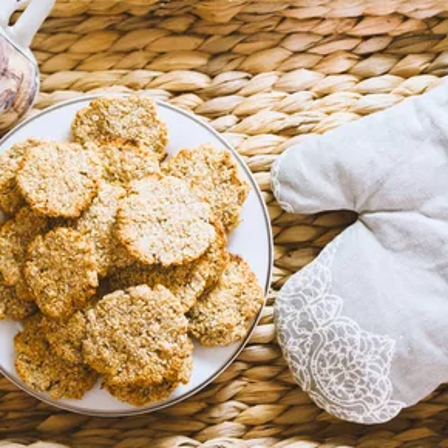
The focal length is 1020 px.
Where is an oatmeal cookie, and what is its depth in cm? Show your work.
Location: (178, 274)
Edges: (110, 288), (224, 264)
Size in pixels = √((224 − 110)² + (288 − 264)²) = 116 px
Physical size ≈ 6.8 cm
Distance from the camera = focal length × physical size / size in pixels = 1020 × 6.8 / 116 = 59.8 cm
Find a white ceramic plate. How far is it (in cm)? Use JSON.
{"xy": [240, 243], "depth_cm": 62.2}
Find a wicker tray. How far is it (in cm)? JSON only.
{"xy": [261, 113], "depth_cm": 66.2}
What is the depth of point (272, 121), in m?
0.660
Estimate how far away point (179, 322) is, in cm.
58.4
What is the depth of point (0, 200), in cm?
61.1
